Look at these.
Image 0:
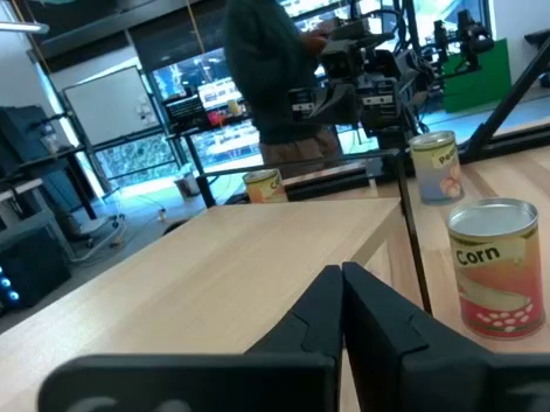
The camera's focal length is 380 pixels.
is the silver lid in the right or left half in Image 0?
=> Right.
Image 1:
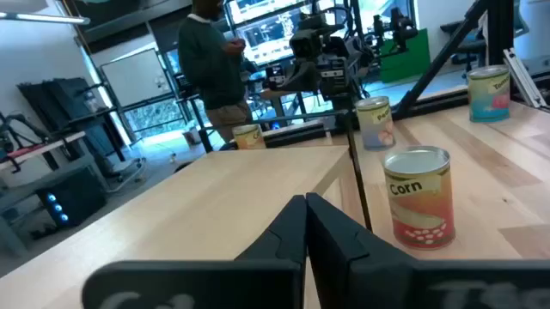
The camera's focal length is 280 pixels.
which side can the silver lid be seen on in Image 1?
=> Right.
